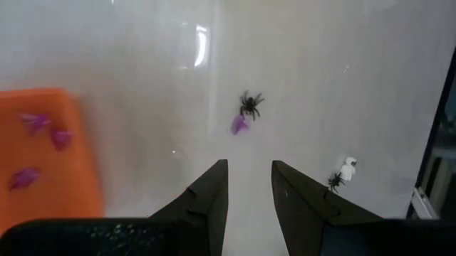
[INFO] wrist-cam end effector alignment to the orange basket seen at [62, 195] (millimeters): 176 left, then 82 down
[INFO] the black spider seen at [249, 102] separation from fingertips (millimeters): 164
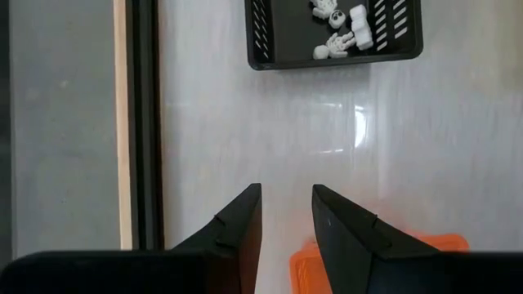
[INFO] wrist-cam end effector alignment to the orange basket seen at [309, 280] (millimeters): 28 right, then 126 down
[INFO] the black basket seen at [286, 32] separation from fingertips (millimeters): 166
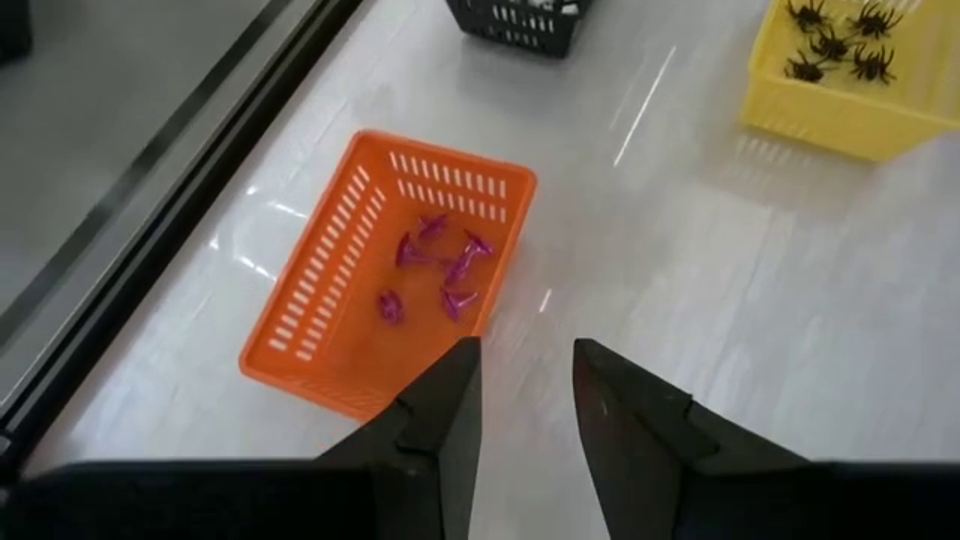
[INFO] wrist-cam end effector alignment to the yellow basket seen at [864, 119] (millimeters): 203 right, then 46 up
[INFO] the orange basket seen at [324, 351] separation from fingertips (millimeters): 217
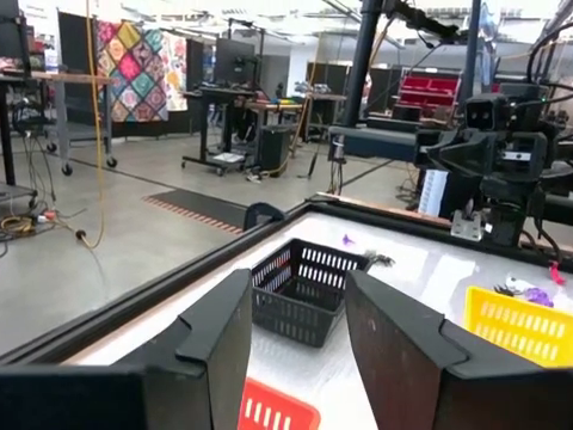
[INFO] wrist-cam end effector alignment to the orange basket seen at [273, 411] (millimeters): 5 left, then 145 down
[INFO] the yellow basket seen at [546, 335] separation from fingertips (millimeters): 411
